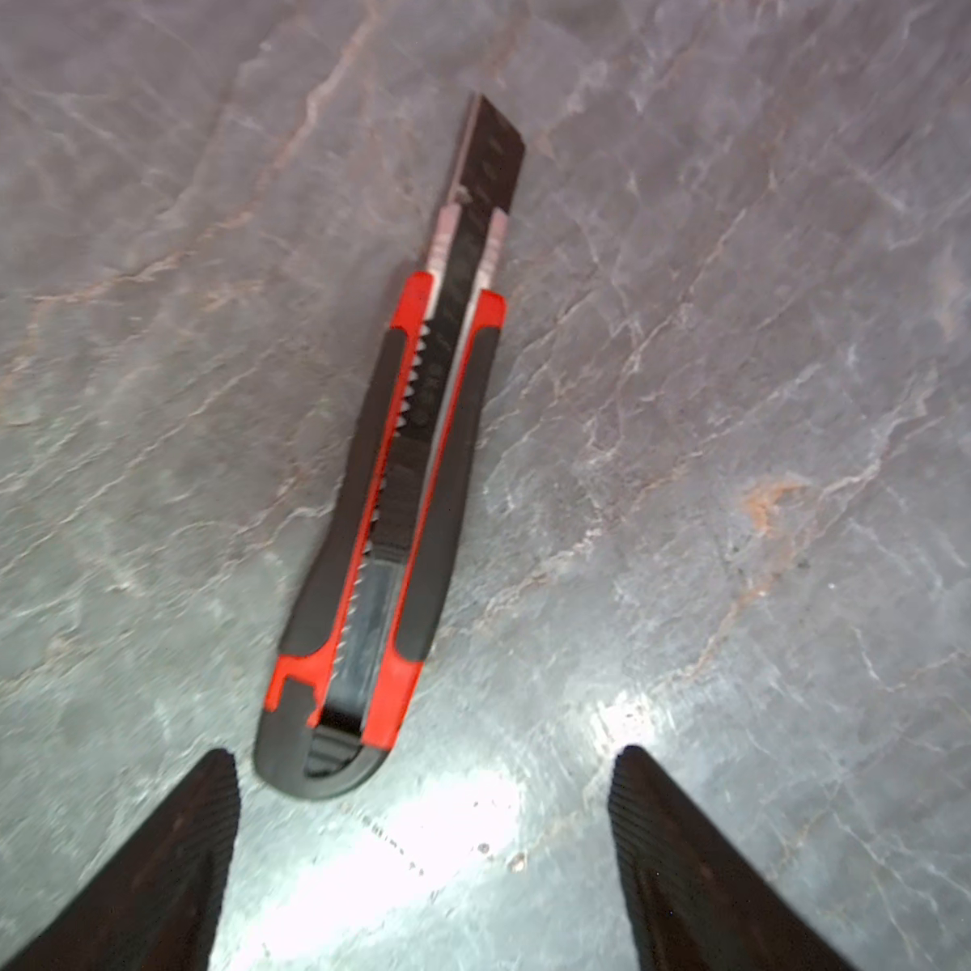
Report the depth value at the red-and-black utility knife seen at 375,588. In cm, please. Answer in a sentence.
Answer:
Relative to the camera, the red-and-black utility knife seen at 375,588 sits at a depth of 15.3cm.
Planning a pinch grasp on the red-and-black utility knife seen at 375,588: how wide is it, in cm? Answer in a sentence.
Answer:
Measured across, the red-and-black utility knife seen at 375,588 comes to 3.3cm.
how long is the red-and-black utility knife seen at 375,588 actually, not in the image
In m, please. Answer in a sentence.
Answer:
The length of the red-and-black utility knife seen at 375,588 is about 0.181m.
